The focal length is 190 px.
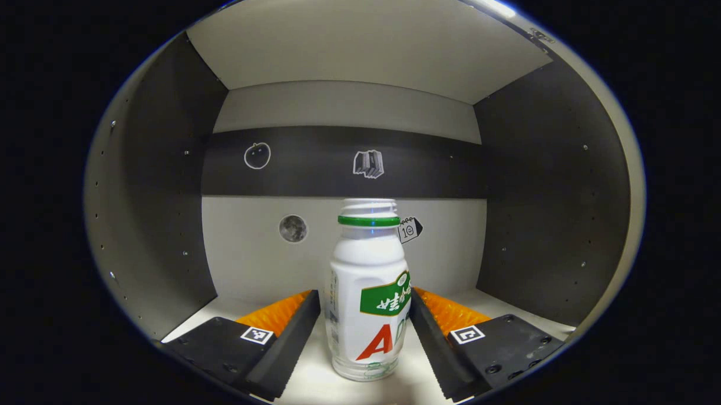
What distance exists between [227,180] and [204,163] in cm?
6.5

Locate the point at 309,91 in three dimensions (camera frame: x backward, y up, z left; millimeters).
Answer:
(-259, 213, 87)

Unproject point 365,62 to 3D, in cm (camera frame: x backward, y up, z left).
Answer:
(-21.6, 24.8, -0.7)

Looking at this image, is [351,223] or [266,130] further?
[266,130]

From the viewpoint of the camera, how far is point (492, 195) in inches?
11.31

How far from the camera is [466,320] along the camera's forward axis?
8.1cm

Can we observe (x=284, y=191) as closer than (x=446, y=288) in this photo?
Yes

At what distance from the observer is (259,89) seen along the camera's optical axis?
248 mm

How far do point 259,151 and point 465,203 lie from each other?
1.152 ft

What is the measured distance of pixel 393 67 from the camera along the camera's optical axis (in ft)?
0.750

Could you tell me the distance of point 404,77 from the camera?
0.831ft

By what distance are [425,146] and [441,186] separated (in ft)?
0.258

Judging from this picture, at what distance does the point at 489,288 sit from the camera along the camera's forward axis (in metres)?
0.266

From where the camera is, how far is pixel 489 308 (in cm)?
22.0

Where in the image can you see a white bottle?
[369,293]

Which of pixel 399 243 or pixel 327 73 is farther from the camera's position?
pixel 327 73

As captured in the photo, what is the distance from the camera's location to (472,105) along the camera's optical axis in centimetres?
30.6

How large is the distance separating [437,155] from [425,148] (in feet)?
0.082
